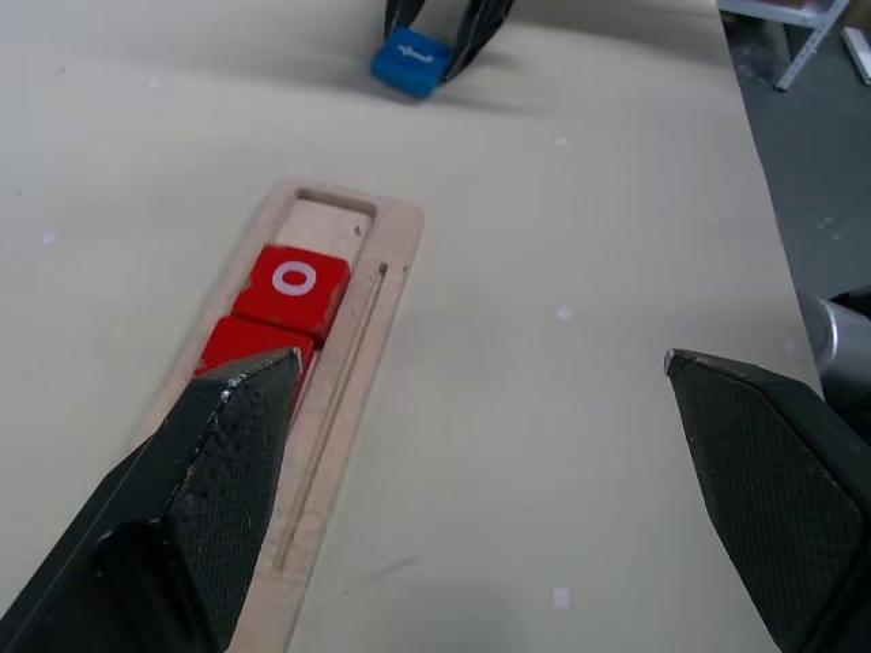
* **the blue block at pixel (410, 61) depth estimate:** 24.4 centimeters
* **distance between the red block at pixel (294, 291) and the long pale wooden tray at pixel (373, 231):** 4.2 centimeters
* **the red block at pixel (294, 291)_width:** 3.1 centimeters
